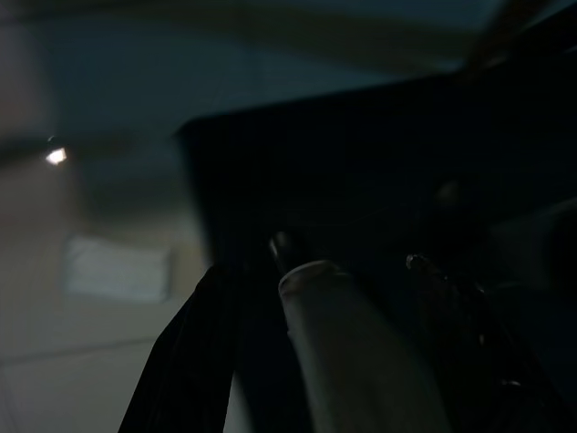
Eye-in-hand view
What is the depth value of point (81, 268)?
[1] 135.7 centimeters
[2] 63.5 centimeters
[2]

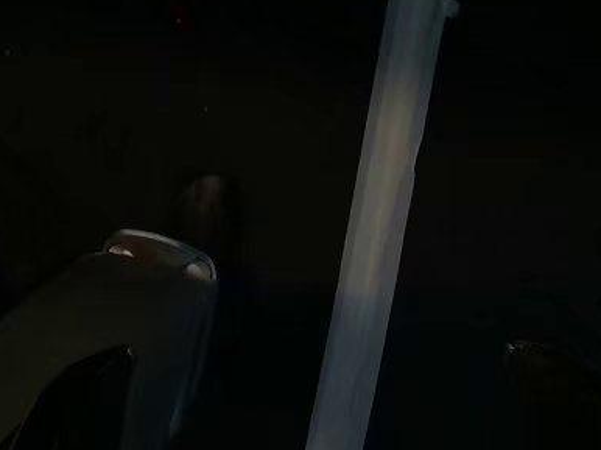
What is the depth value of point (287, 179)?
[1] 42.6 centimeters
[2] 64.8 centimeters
[2]

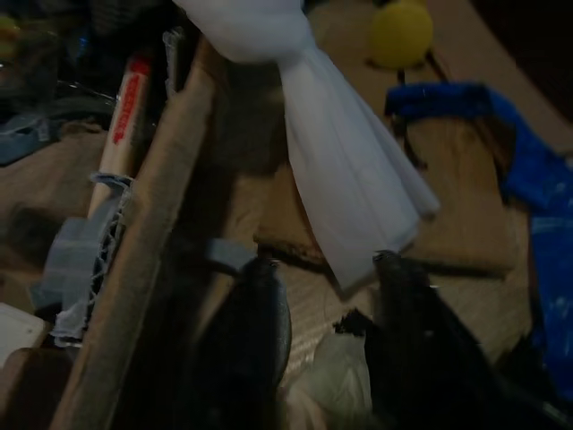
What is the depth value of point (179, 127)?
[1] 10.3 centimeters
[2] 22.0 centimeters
[1]

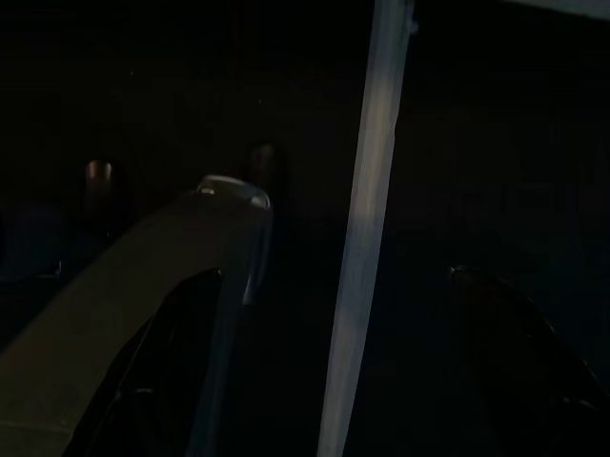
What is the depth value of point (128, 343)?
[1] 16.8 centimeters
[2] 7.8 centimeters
[2]

